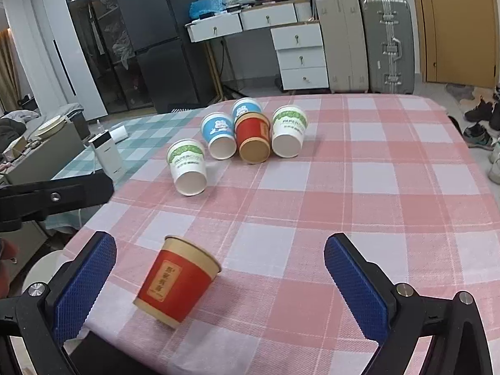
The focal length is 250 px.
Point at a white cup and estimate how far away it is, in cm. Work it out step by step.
Location: (186, 154)
Edge pixels: (181, 140), (195, 194)
Size in pixels = sqrt((195 - 181)^2 + (194 - 140)^2) = 56 px
Physical size: about 10.2 cm
Depth = focal length * physical size / size in pixels = 250 * 10.2 / 56 = 45.5 cm
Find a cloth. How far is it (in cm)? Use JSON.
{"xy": [384, 171], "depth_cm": 35.0}
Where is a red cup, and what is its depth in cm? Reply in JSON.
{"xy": [182, 272], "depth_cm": 23.4}
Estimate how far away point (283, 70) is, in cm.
177.0
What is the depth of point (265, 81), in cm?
233.4
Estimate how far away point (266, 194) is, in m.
0.392
